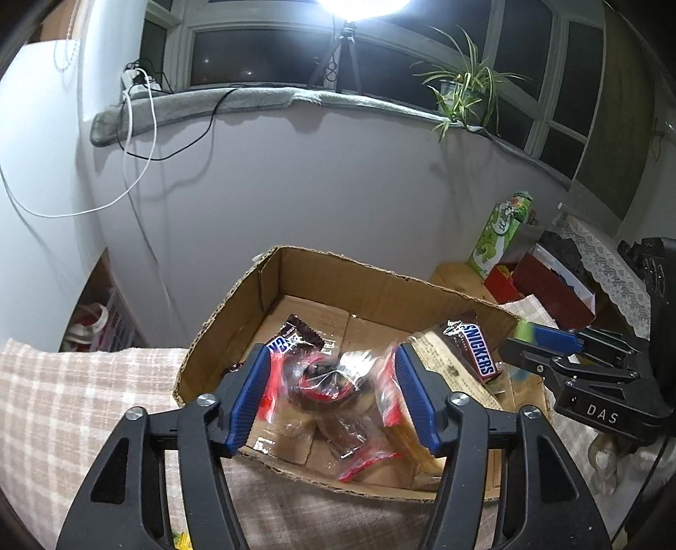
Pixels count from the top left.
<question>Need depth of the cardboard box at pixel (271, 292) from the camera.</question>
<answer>0.238 m</answer>
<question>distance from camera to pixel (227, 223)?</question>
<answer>0.522 m</answer>
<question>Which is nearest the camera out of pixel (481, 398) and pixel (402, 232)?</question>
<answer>pixel (481, 398)</answer>
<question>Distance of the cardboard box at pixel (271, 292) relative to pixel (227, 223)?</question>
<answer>0.358 m</answer>
